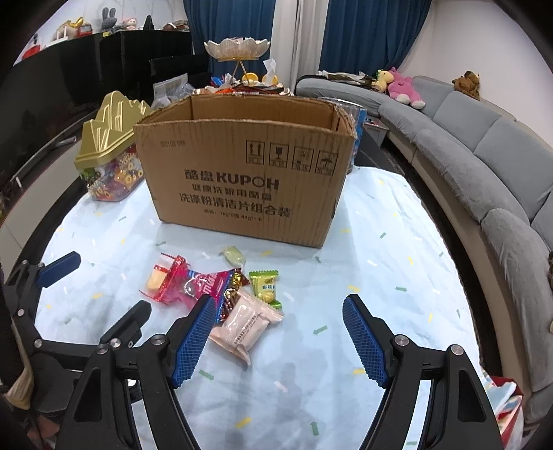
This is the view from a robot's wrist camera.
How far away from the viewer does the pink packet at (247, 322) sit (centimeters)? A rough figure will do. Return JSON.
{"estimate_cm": 17}

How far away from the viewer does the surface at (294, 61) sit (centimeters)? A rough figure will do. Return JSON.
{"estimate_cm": 179}

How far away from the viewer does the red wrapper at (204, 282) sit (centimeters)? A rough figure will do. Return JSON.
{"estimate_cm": 19}

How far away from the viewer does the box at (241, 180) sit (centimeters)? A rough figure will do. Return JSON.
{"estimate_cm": 21}

